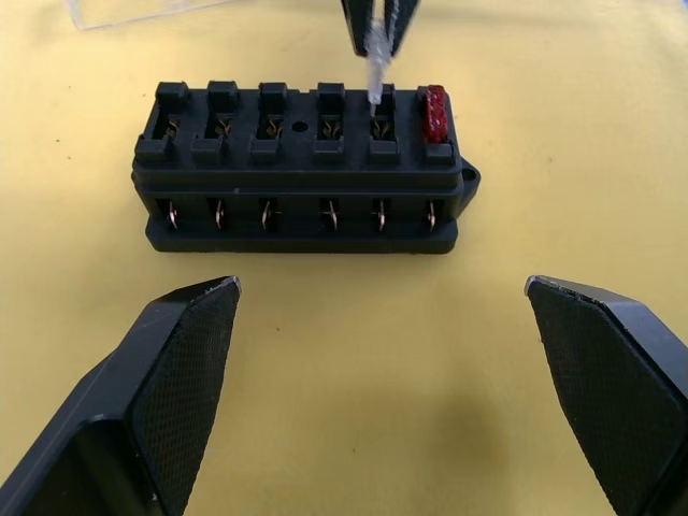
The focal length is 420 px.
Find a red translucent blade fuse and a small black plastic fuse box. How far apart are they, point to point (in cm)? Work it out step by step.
Red translucent blade fuse: pixel (435, 113), depth ≈ 12.4 cm
Small black plastic fuse box: pixel (273, 167), depth ≈ 12.0 cm
Offset across the image ≈ 5.0 cm
Depth offset = 12.4 − 12.0 = 0.4 cm
Total distance = √(offset across the image² + depth offset²) = √(5.0² + 0.4²) = 5.0 cm
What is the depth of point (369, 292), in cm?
12.8
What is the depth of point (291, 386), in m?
0.110
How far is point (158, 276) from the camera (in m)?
0.132
